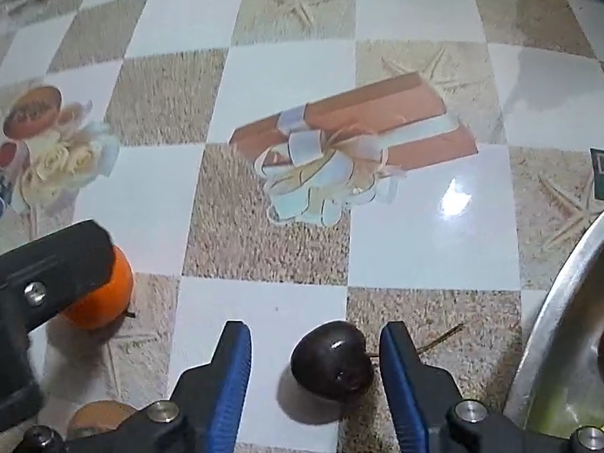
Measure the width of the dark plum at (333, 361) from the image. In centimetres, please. 2.7
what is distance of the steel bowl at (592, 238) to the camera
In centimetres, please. 11.5
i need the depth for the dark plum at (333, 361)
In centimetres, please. 12.7
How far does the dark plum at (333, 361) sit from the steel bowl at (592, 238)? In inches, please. 3.7
